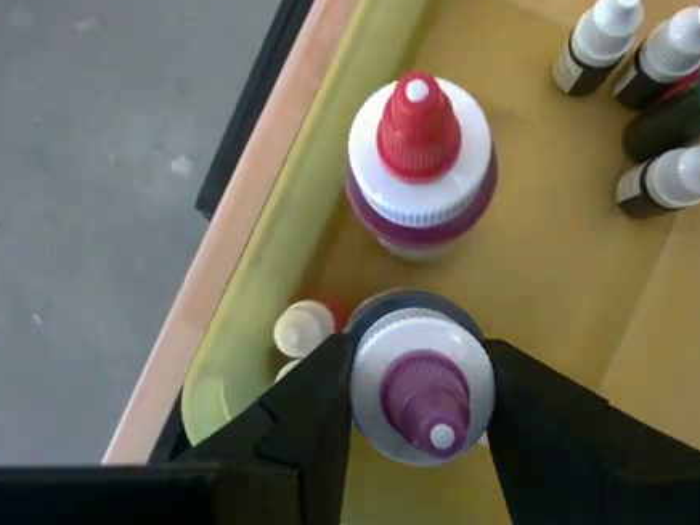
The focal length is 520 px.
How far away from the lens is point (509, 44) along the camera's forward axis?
19.3cm

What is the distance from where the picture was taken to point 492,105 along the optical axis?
193mm

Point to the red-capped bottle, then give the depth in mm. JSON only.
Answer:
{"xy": [416, 154], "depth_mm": 91}

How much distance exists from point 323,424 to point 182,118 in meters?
1.123

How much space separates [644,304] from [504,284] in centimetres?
5.0

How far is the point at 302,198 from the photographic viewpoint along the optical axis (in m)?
0.151

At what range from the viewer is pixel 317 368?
8.9cm

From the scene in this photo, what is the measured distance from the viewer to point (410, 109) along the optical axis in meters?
0.082

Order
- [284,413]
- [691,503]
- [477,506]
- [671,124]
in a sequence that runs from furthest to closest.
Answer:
1. [477,506]
2. [671,124]
3. [284,413]
4. [691,503]

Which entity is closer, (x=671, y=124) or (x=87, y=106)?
(x=671, y=124)

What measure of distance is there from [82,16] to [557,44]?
1239 mm

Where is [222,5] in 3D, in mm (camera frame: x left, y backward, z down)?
(267, -1098, -538)

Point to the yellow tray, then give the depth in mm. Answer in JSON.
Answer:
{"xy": [334, 127], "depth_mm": 153}

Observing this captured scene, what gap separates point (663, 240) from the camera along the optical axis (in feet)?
0.601

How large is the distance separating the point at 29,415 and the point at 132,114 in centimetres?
65.9

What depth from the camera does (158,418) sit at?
200 millimetres

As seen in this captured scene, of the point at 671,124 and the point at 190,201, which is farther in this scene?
the point at 190,201

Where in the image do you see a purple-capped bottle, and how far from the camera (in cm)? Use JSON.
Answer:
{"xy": [421, 390], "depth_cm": 8.5}

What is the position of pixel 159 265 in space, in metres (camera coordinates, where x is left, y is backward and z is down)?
(0.388, -1.073, 0.007)

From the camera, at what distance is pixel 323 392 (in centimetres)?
7.9
